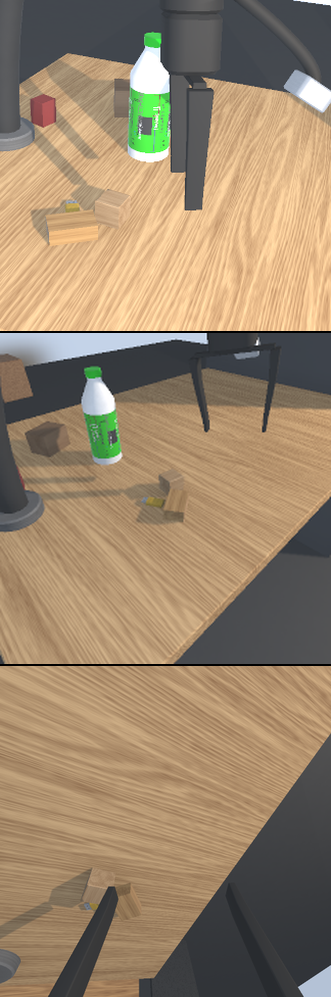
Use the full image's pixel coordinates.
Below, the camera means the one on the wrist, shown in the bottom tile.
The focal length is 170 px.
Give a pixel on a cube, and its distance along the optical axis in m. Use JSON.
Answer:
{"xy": [97, 885], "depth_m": 0.225}

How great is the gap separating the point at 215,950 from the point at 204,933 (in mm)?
447

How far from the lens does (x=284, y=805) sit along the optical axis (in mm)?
1047

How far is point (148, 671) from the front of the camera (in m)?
0.151

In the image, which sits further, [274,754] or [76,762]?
[274,754]

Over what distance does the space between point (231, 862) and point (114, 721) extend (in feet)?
0.860

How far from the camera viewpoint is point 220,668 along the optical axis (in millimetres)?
155

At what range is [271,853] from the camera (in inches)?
49.22

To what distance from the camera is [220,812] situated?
0.765ft

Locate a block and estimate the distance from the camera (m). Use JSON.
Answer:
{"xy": [127, 902], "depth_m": 0.265}

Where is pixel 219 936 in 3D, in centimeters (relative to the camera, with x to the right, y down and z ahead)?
(58.6, 114.0, 176.4)

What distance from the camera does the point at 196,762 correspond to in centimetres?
19.5

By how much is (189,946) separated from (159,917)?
5.948 ft

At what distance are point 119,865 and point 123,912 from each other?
83mm

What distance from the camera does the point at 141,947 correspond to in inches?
14.83

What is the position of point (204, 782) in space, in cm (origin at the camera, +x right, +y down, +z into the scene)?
(5.0, -6.2, 20.8)

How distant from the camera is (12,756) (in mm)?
170

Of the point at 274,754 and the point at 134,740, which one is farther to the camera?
the point at 274,754
